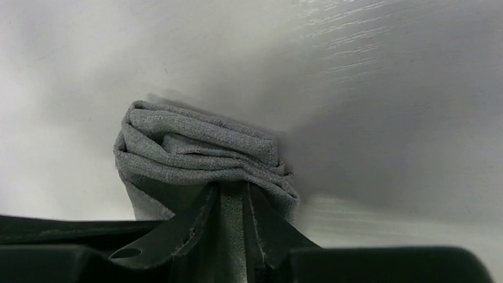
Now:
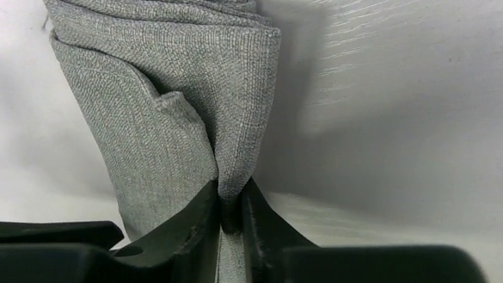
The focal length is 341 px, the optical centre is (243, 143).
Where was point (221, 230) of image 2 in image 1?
moved
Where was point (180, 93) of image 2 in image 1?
hidden
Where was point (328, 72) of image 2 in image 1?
[329, 198]
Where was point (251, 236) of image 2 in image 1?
on the gripper
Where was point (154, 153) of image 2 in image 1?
hidden
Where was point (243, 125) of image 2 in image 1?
hidden
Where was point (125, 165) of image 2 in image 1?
hidden
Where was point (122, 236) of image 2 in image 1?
hidden
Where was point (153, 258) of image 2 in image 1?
on the gripper
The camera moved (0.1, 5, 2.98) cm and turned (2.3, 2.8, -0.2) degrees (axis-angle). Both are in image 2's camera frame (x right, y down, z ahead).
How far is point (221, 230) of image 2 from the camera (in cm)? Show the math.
In image 1: it moved, so can't triangulate
Depth by eye ≈ 14.2 cm
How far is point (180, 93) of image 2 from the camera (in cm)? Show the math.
In image 1: hidden, so can't triangulate
Depth by eye ≈ 12.7 cm
